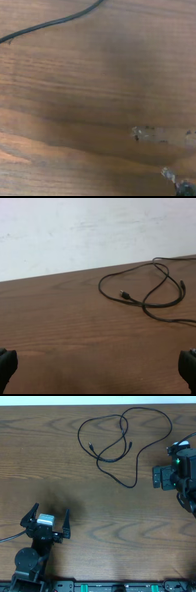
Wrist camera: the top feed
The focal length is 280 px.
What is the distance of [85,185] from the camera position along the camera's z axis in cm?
26.2

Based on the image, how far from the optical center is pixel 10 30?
303 mm

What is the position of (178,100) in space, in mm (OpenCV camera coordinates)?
(82, 4, 320)

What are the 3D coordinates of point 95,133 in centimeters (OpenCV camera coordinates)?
(-0.4, 3.6, 28.3)

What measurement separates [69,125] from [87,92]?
0.04 metres

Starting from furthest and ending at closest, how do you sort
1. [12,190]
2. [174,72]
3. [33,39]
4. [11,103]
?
[174,72], [33,39], [11,103], [12,190]

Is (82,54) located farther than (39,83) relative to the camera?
Yes

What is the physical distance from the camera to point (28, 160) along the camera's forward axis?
0.26m

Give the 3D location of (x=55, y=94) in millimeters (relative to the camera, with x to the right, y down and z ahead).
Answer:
(-45, -4, 288)

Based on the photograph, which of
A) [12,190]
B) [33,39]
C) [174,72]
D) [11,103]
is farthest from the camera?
[174,72]

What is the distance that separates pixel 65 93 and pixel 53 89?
0.52 inches

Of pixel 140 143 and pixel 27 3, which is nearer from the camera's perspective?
pixel 140 143

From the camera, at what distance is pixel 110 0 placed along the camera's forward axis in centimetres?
34.9

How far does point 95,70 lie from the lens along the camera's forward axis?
1.015ft

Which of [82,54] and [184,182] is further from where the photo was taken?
[82,54]

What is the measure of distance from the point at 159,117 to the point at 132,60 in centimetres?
6.9

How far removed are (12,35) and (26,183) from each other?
16.3 cm

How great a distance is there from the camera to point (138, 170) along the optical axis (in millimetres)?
280

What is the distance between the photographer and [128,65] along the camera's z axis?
321 mm

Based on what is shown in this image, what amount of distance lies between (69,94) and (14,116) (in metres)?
0.06

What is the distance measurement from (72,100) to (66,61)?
0.05 metres

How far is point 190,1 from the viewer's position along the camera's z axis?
1.230 feet

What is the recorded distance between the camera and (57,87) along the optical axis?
0.29m
